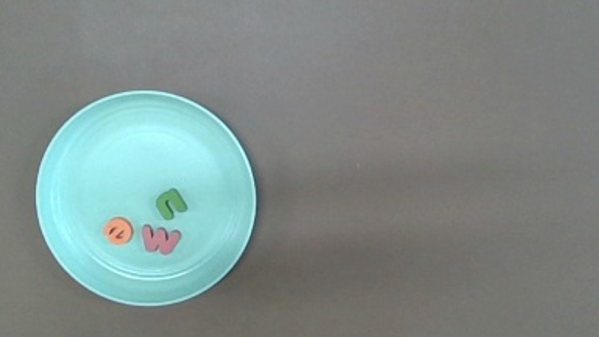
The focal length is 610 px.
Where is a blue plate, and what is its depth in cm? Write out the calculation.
Pixel: (144, 194)
Edges: (36, 198), (255, 198)
Apparent size = 255 - 36 = 219 px
Physical size: about 19.7 cm
Depth = focal length * physical size / apparent size = 610 * 19.7 / 219 = 54.9 cm
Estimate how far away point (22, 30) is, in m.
0.550
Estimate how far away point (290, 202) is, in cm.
56.8
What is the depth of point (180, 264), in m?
0.566
